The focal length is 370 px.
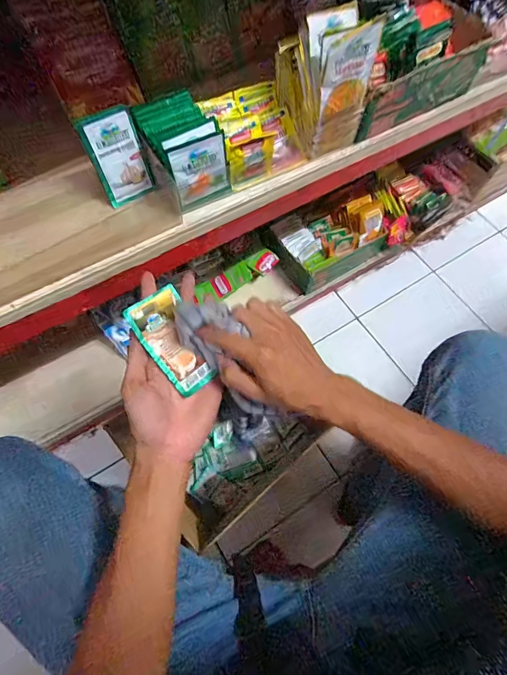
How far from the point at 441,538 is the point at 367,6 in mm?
748

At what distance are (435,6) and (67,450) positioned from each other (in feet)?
3.564

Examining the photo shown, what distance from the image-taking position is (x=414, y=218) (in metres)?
1.025

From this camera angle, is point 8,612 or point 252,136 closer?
point 8,612

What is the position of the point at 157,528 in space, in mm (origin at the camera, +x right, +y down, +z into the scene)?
(-87, 174, 335)

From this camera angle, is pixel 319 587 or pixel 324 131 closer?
pixel 319 587

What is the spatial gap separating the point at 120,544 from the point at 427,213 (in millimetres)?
1062

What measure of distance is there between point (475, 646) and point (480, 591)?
0.048m

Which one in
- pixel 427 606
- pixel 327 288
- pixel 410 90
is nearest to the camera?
pixel 427 606

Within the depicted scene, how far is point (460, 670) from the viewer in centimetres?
35.3

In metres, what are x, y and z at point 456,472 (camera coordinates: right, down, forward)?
(0.197, 0.131, 0.357)

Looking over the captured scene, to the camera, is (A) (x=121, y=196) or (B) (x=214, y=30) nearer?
(A) (x=121, y=196)

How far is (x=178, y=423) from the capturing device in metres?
0.363

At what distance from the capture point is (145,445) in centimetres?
34.8

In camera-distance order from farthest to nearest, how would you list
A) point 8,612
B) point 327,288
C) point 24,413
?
point 327,288 > point 24,413 > point 8,612

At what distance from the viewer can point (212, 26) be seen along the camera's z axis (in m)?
0.590

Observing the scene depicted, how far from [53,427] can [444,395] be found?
795 mm

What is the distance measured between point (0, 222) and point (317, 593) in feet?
1.967

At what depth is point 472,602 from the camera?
1.218ft

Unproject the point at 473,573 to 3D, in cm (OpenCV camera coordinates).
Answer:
(22.6, 24.3, 37.9)

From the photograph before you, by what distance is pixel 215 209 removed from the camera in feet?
1.667

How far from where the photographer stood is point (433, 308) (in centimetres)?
108.0

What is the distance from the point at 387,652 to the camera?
14.67 inches
